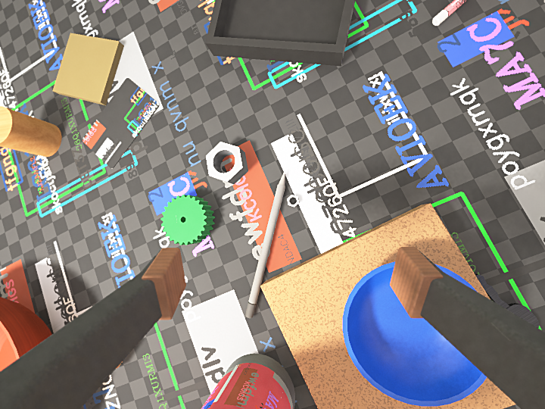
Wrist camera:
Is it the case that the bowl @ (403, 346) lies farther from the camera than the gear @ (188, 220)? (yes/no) No
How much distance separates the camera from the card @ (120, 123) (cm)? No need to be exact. 27 cm
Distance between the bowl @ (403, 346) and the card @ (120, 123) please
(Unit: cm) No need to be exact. 33 cm
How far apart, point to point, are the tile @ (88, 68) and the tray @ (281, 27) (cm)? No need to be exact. 21 cm
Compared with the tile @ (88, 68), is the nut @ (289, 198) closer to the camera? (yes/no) Yes
